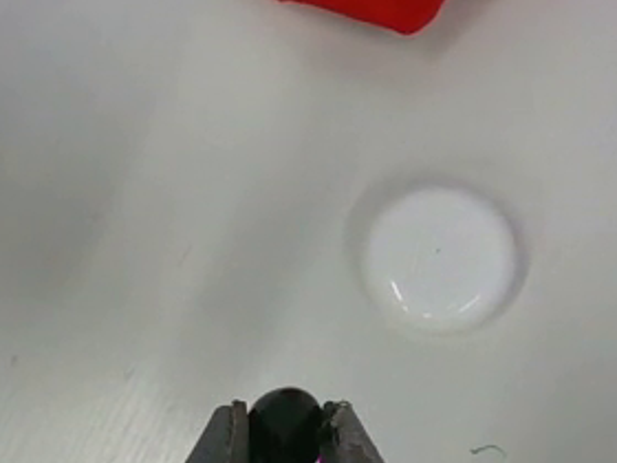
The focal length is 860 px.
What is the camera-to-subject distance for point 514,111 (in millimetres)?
303

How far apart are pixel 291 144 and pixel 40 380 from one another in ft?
0.401

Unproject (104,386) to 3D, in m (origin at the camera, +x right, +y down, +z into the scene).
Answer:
(-0.071, 0.054, 0.296)

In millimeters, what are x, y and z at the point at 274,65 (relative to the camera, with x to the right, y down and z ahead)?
(-12, -59, 319)

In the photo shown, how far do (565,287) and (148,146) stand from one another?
0.155 m

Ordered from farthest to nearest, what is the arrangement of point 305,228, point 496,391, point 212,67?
point 212,67
point 305,228
point 496,391

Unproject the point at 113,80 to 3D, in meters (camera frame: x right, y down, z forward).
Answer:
(-0.072, -0.055, 0.326)

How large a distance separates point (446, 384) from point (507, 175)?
74mm

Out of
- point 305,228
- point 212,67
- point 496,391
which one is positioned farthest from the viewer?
point 212,67

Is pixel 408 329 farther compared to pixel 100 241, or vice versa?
pixel 100 241

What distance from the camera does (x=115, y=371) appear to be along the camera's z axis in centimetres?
29.7

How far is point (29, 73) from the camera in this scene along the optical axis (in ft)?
1.088

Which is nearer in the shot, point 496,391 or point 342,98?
point 496,391

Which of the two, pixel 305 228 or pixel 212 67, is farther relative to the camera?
pixel 212 67

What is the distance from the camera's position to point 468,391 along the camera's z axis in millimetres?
280

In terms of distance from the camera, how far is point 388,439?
0.279 m

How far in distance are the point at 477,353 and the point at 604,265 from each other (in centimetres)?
5.1

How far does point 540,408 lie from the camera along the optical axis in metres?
0.275

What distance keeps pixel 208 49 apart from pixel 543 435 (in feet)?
0.593

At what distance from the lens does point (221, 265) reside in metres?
0.302

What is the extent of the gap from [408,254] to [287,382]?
6.0cm

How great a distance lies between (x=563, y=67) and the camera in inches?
11.98

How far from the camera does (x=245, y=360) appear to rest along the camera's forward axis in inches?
11.50
